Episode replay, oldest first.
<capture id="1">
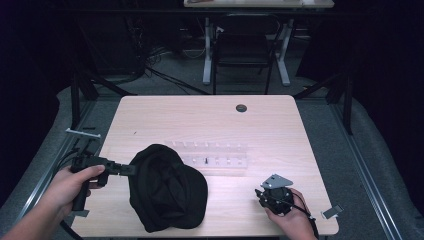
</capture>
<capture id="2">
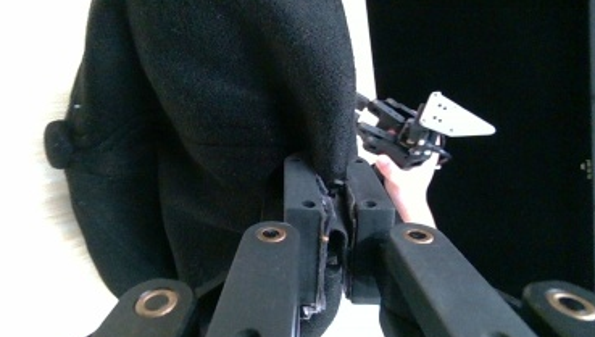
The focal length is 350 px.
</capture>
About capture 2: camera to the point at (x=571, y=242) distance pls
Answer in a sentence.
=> In camera coordinates, the point at (x=571, y=242) has a depth of 1.113 m.
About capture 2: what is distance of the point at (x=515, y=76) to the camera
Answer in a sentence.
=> The point at (x=515, y=76) appears at a camera distance of 1.079 m.
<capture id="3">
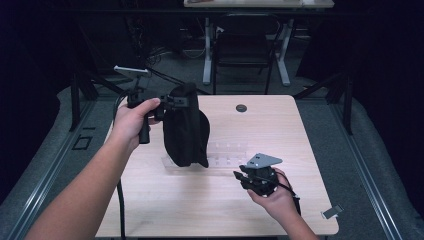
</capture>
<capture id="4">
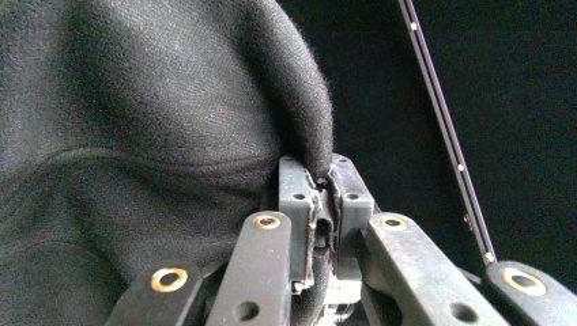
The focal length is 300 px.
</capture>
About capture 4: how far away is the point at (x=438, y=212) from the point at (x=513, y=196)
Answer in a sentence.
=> The real-world distance between the point at (x=513, y=196) and the point at (x=438, y=212) is approximately 0.238 m.
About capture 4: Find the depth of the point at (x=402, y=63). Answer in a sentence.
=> The point at (x=402, y=63) appears at a camera distance of 1.032 m.
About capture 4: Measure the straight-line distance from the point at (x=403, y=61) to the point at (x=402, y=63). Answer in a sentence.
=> The vector from the point at (x=403, y=61) to the point at (x=402, y=63) has a length of 0.006 m.
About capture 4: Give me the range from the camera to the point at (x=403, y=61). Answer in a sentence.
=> The estimated depth of the point at (x=403, y=61) from the camera is 1.029 m.
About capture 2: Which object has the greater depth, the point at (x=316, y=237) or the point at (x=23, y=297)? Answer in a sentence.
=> Measured from the camera, the farther of the point at (x=316, y=237) and the point at (x=23, y=297) is the point at (x=23, y=297).
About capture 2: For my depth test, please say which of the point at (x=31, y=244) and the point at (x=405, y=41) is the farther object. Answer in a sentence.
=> For the point at (x=31, y=244) versus the point at (x=405, y=41), the deeper object is the point at (x=405, y=41).
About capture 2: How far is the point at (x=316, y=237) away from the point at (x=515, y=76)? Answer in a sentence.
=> The vector from the point at (x=316, y=237) to the point at (x=515, y=76) has a length of 1.236 m.
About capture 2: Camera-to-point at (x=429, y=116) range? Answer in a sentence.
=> The point at (x=429, y=116) lies at roughly 0.416 m from the camera.
